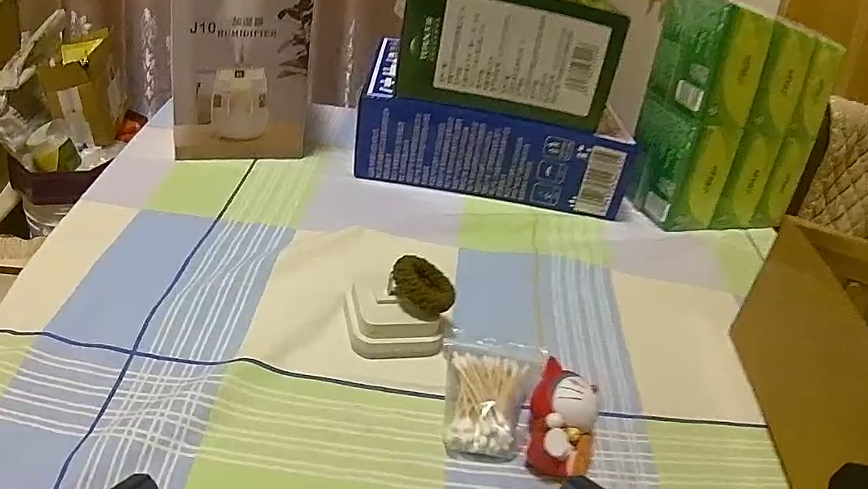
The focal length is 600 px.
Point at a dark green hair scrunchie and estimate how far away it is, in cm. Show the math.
Location: (421, 285)
Endpoints: (395, 262), (445, 312)
Apparent size = sqrt((445 - 395)^2 + (312 - 262)^2) = 71 px
Real size: about 4.7 cm
Depth = focal length * real size / apparent size = 600 * 4.7 / 71 = 39.7 cm
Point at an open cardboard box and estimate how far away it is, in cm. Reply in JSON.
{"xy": [861, 356], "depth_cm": 28.5}
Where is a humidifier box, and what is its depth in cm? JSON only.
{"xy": [241, 65], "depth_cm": 52.3}
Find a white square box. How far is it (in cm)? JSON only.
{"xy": [395, 326], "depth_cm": 40.0}
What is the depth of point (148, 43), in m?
1.418
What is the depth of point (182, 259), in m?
0.467
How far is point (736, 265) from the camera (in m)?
0.560
